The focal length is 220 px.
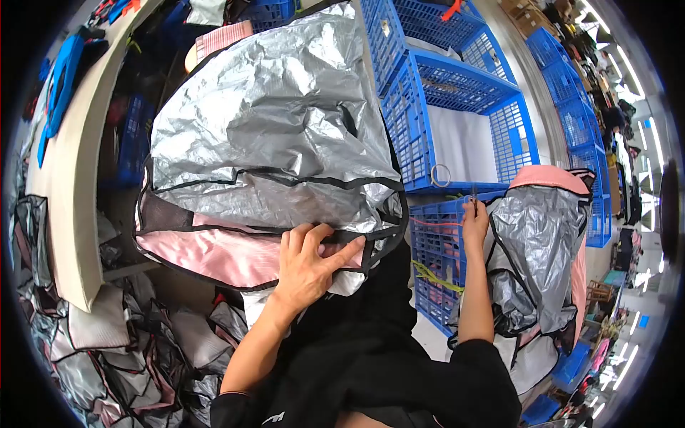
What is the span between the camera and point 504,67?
0.84 m

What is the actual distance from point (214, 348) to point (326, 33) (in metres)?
1.13

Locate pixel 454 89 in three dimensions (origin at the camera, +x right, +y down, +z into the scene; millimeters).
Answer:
(640, -696, 983)

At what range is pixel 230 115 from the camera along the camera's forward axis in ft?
0.56

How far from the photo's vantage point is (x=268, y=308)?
0.33 metres

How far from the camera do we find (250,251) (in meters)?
0.37

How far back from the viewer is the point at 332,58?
17.0 cm

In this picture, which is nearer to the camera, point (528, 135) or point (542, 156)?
point (528, 135)

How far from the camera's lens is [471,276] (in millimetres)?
422

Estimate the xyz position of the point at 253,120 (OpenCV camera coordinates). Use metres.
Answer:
(-0.085, -0.087, 0.183)

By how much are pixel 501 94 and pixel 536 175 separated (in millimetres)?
844

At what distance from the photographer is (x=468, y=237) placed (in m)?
0.45

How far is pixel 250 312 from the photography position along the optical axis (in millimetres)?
373

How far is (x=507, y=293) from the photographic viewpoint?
0.42 m

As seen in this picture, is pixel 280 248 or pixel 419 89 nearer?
pixel 280 248

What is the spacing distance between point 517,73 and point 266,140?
2641mm

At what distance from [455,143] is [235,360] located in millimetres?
1439

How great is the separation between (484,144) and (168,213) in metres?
1.61

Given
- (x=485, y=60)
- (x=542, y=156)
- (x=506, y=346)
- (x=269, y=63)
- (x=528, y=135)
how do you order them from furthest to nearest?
(x=542, y=156), (x=485, y=60), (x=528, y=135), (x=506, y=346), (x=269, y=63)

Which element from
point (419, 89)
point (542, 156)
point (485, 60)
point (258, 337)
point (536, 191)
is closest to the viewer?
point (258, 337)

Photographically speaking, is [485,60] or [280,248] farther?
[485,60]

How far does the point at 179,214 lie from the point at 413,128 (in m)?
0.89

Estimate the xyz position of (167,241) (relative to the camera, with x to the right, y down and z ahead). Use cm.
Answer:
(-34.3, 5.9, 32.5)
